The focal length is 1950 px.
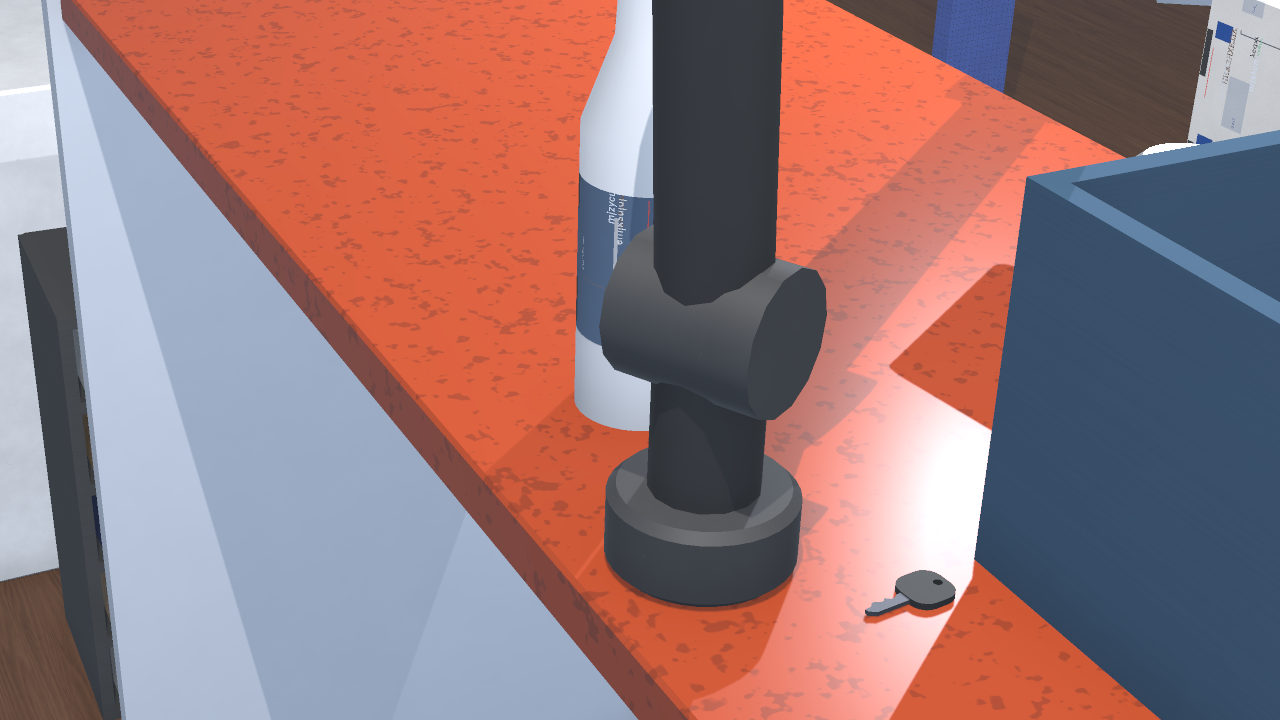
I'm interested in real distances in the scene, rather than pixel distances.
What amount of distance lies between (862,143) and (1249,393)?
1.950 feet

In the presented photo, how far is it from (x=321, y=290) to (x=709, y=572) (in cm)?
33.8

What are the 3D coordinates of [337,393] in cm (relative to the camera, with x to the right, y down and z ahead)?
(-26.6, 2.9, 171.5)

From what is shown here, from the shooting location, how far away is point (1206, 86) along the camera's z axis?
90.3 cm

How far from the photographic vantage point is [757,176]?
69.6cm

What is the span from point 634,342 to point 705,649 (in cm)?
12.0

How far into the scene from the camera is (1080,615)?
0.746 metres

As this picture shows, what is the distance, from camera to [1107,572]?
726mm

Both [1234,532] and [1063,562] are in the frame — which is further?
[1063,562]

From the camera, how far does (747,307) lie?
71.1 cm

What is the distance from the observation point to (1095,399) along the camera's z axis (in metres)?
0.713

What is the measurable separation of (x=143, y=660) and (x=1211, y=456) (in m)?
1.273

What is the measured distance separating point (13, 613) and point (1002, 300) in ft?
5.018

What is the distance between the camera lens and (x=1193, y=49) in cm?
414.6

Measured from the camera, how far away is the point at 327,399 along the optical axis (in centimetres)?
171.3

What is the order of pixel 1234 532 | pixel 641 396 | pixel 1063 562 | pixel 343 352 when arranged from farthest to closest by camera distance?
pixel 343 352 > pixel 641 396 > pixel 1063 562 > pixel 1234 532

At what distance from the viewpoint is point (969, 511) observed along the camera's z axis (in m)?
0.837

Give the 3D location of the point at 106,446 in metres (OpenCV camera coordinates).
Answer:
(-0.445, 0.072, 1.630)

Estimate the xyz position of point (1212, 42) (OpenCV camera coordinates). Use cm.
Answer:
(26.2, -14.5, 89.4)

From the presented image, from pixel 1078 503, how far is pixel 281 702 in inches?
48.73

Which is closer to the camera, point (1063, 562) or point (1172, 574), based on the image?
point (1172, 574)

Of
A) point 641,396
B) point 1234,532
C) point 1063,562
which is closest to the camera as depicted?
point 1234,532

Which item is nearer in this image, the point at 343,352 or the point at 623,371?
the point at 623,371
